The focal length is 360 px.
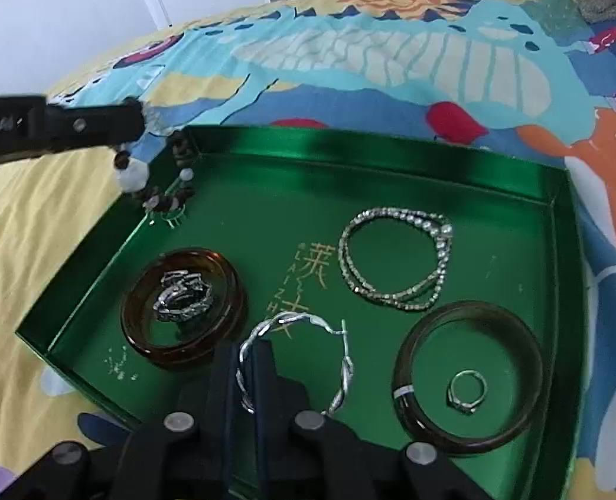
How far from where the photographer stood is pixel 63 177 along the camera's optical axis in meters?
0.348

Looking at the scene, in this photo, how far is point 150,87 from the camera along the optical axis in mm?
476

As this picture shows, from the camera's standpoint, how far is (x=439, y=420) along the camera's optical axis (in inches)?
5.63

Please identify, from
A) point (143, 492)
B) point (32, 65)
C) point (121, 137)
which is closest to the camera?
point (143, 492)

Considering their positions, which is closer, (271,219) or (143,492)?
(143,492)

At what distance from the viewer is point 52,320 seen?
0.197 metres

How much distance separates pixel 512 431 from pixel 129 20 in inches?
101.38

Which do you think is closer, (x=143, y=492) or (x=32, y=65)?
(x=143, y=492)

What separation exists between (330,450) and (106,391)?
167 millimetres

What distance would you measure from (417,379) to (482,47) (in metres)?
0.416

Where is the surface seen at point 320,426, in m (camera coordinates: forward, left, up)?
(0.074, -0.004, -0.039)

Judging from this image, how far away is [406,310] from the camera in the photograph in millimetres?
183

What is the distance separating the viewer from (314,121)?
30.0 centimetres

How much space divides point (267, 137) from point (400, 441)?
0.738 ft

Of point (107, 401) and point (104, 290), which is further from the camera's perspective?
point (104, 290)

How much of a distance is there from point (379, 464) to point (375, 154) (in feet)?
0.690

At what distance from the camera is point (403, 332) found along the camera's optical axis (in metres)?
0.176

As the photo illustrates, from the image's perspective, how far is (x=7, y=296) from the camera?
237mm

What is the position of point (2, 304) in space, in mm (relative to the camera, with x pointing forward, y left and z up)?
(233, 267, -49)

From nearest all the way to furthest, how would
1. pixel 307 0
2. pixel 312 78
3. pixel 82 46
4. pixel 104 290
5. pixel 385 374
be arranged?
pixel 385 374 → pixel 104 290 → pixel 312 78 → pixel 307 0 → pixel 82 46

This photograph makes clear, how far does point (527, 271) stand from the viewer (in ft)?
0.599

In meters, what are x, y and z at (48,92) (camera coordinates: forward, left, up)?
(0.781, 0.731, 0.474)

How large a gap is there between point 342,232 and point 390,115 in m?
0.131
